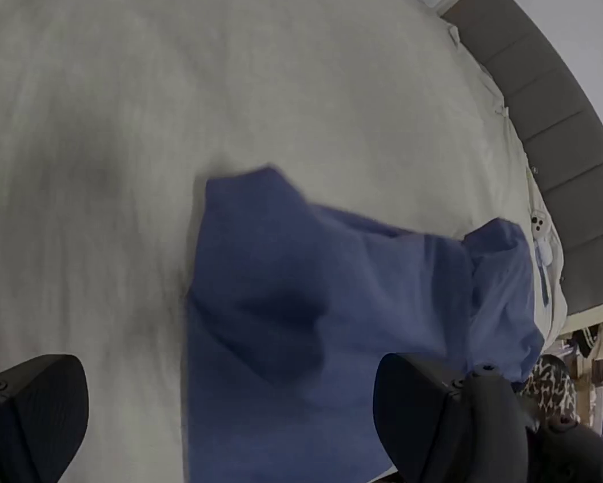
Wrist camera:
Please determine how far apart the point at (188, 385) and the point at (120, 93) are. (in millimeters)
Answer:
150
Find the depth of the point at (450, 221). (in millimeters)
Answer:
354
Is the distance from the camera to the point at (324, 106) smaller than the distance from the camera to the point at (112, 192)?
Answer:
no
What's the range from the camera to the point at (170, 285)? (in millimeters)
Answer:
135
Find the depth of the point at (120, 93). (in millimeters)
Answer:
137
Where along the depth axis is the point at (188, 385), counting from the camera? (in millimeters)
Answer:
130
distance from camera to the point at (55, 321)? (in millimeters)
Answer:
97
